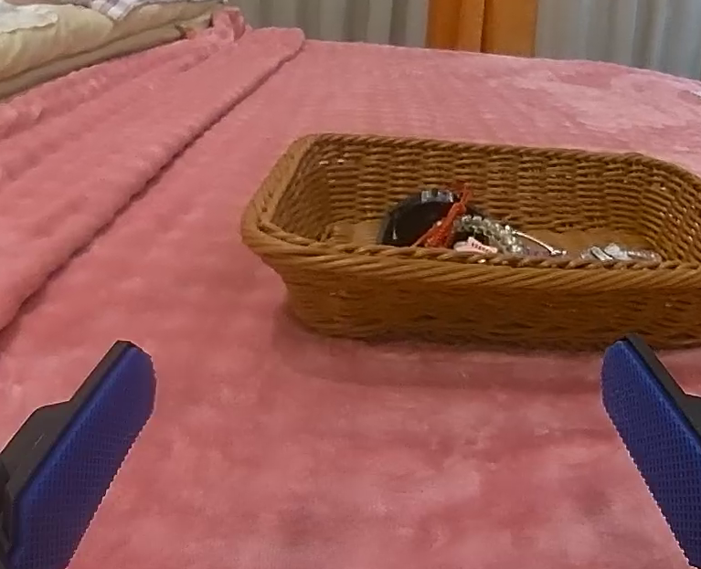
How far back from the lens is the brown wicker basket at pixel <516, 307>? Its depth is about 254 mm.
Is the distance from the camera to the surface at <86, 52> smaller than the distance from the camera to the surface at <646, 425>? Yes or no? No
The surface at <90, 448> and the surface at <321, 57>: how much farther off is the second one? Approximately 1019 mm.
